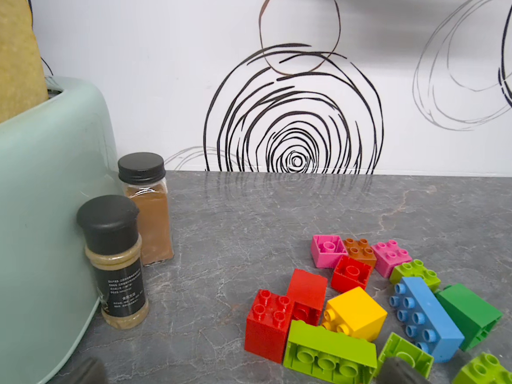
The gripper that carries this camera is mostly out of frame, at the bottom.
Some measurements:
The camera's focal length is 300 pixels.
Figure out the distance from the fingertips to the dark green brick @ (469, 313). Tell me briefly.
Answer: Around 25.0 cm, I'd say.
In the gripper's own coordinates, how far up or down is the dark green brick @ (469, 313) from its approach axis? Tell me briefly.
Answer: Move the gripper 9.6 cm down.
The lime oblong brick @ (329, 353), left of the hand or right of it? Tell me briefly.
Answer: Easy: right.
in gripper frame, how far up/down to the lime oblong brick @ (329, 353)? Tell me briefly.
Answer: You'd move 9.3 cm down.
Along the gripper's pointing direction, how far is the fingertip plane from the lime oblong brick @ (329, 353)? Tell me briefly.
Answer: 8.6 cm from the fingertips.
